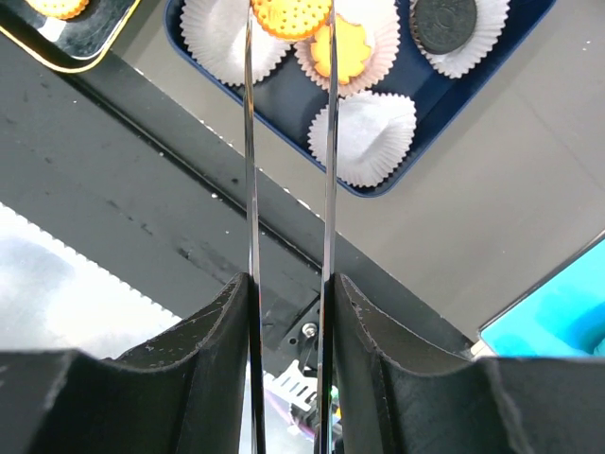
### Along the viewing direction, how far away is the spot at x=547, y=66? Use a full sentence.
Looking through the camera, the spot at x=547, y=66 is about 28.9 centimetres away.

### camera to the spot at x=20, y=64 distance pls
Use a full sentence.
From where the picture was taken, the spot at x=20, y=64 is about 27.2 centimetres away.

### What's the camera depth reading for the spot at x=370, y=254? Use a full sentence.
Seen from the camera, the spot at x=370, y=254 lies at a depth of 33.5 centimetres.

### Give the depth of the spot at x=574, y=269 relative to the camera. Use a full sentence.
The spot at x=574, y=269 has a depth from the camera of 34.6 centimetres.

